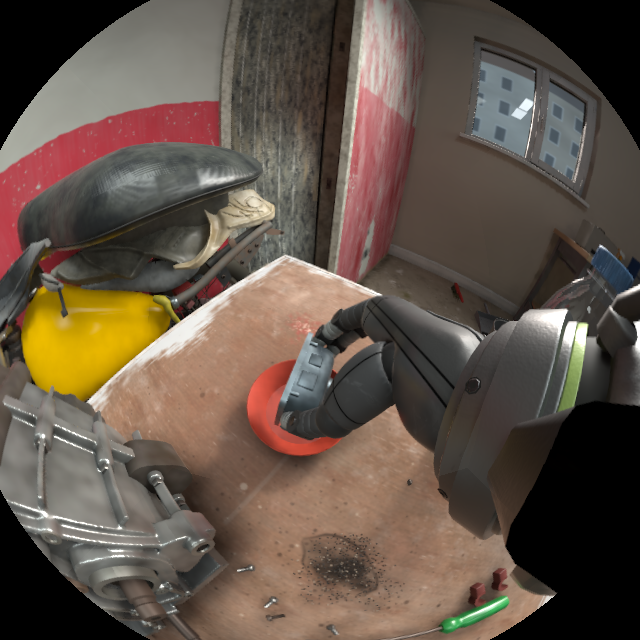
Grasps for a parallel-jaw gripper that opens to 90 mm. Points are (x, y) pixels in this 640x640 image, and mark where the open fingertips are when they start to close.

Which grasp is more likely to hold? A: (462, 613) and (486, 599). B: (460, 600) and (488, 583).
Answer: B

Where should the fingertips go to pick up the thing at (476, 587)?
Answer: [[461, 600], [486, 586]]

